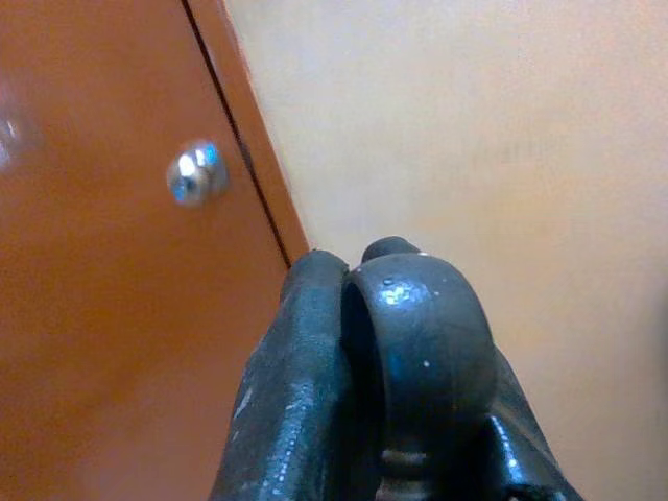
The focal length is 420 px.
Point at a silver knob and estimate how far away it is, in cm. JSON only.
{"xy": [196, 172], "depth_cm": 55.7}
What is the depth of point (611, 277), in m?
0.492
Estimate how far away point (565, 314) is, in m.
0.520
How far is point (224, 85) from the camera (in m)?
0.544
